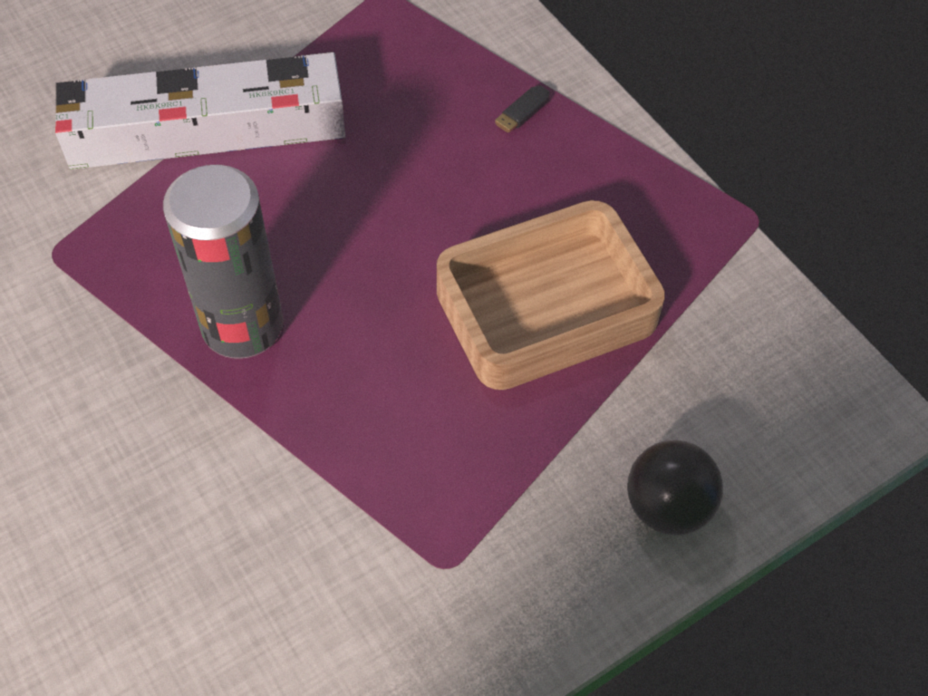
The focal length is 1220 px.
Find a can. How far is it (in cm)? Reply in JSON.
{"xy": [225, 259], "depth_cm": 68.9}
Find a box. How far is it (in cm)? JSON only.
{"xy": [198, 111], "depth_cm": 84.1}
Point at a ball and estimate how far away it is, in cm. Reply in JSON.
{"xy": [675, 488], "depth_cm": 68.4}
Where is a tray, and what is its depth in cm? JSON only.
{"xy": [547, 294], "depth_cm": 81.0}
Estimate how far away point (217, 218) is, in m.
0.674
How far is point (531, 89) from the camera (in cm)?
89.8
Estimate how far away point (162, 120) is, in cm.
83.7
